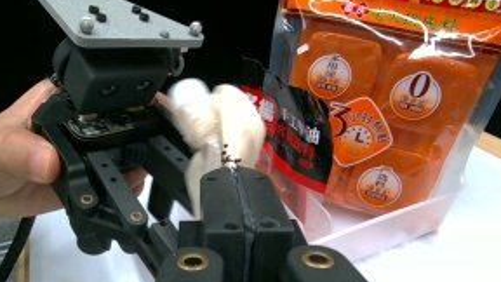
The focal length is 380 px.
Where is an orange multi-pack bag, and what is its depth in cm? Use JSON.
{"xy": [402, 37], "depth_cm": 28.9}
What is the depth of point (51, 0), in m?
0.166
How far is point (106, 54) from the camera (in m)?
0.176
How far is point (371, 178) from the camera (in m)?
0.326
